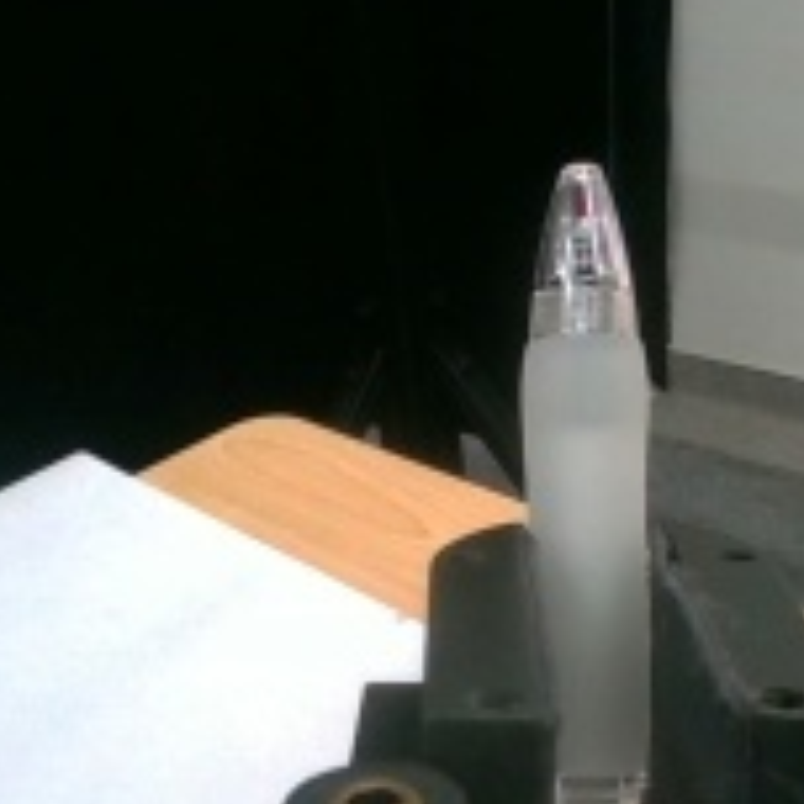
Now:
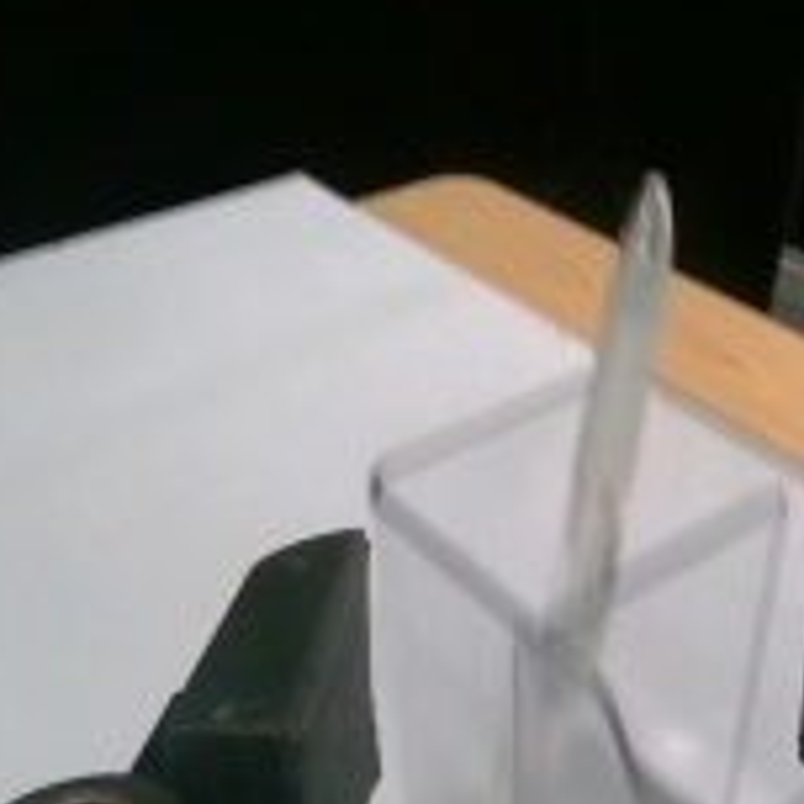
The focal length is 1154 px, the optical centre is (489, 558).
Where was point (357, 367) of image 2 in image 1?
[164, 702]
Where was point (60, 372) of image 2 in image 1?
out of view
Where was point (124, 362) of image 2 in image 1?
out of view
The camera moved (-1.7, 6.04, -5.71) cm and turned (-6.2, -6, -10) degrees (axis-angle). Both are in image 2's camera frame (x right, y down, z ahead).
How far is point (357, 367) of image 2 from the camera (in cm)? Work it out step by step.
Same point in image 1: (164, 702)
Lens distortion: small
Corrected for the turn = (164, 702) rotated by (6.2, 6, 10) degrees = (283, 529)
Parallax in y = 529 - 367 = 162 px
Pixels from centre = 529 - 558 = -29 px
Depth = (focal length × move down - pixels from centre × move ahead) / parallax = (1154 × 6.04 - (-29) × (-5.71)) / 162 = (6970.16 - 165.59) / 162 = 6804.57 / 162 = 42.0 cm
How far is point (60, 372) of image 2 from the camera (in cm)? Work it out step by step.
Same point in image 1: out of view, so can't triangulate
Depth by eye ≈ 41.8 cm
